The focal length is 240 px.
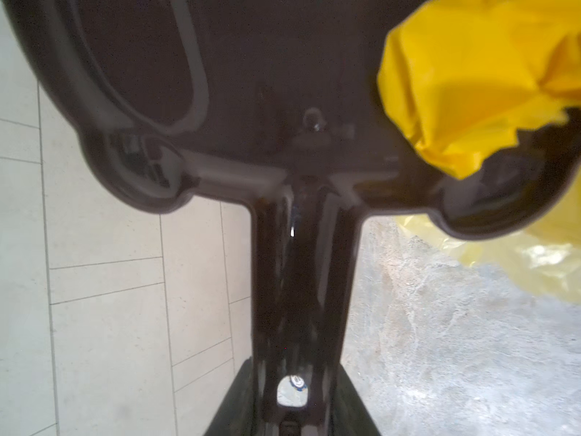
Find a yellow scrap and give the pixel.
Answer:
(479, 86)

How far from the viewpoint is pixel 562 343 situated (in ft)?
0.830

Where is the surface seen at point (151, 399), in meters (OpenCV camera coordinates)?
(-0.200, 0.244, 0.334)

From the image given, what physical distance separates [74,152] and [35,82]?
0.077 m

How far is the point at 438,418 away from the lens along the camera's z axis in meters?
0.309

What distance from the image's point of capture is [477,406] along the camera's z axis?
289mm

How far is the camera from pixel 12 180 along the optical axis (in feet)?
0.855

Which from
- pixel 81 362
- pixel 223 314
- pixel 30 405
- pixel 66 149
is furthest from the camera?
pixel 223 314

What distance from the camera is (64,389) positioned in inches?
10.40

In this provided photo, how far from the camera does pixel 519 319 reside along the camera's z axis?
27.2 centimetres

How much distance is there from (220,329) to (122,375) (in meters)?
0.162

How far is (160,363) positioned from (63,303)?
151 millimetres

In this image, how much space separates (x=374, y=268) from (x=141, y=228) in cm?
35.1

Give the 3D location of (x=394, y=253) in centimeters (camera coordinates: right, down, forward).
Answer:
(14.8, 4.9, 34.6)

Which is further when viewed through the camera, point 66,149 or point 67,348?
point 66,149

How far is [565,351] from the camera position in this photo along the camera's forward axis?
25.1cm

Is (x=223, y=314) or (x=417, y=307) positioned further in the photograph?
(x=223, y=314)

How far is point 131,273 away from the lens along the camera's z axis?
1.113 feet

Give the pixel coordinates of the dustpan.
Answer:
[252, 75]
